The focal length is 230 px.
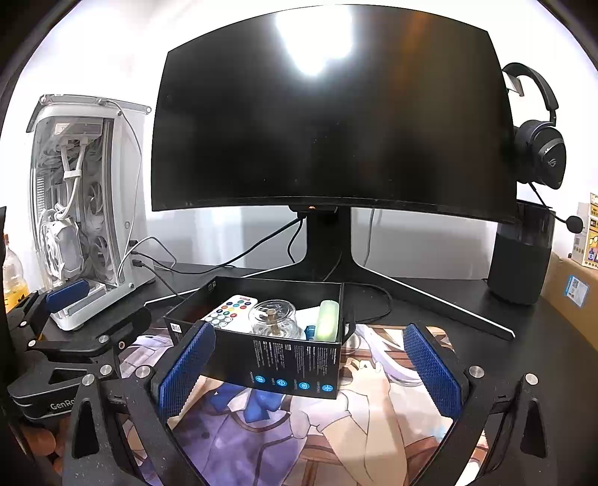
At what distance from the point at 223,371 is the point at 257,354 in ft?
0.174

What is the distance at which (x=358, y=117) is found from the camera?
0.245 metres

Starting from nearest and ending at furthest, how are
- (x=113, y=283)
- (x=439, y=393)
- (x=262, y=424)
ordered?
(x=439, y=393) < (x=262, y=424) < (x=113, y=283)

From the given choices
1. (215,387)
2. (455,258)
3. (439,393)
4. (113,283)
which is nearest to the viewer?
(439,393)

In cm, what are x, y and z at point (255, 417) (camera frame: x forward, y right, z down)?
(16.6, -4.9, 14.2)

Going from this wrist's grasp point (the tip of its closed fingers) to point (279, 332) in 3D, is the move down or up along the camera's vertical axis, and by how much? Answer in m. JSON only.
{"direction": "down", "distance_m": 0.029}

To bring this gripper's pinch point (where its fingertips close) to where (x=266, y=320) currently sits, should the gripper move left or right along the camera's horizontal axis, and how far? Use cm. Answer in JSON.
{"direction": "left", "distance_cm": 3.9}

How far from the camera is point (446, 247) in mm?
569

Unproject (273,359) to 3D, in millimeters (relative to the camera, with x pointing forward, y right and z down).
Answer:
(180, -31, 85)

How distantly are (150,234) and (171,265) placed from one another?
0.361 metres

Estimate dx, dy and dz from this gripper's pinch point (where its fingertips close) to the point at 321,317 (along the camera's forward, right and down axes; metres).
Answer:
(0.061, 0.009, 0.012)

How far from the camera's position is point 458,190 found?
0.244m

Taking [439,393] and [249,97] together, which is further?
[249,97]

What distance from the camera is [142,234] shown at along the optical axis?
407 mm

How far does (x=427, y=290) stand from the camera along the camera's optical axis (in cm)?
40.6

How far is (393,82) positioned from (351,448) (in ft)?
1.309

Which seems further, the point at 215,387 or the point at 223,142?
the point at 223,142

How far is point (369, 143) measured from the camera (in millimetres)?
253

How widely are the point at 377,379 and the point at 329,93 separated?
1.136 ft

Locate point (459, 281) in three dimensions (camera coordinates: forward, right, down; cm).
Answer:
(43.4, 33.6, 5.0)

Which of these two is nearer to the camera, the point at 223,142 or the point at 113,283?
the point at 223,142

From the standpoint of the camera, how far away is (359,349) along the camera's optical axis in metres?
0.260

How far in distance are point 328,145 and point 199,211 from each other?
0.590 m

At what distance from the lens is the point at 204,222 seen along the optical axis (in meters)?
0.707

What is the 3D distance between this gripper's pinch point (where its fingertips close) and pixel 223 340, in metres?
0.100

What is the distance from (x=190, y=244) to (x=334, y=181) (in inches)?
25.84

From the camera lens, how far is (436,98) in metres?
0.212
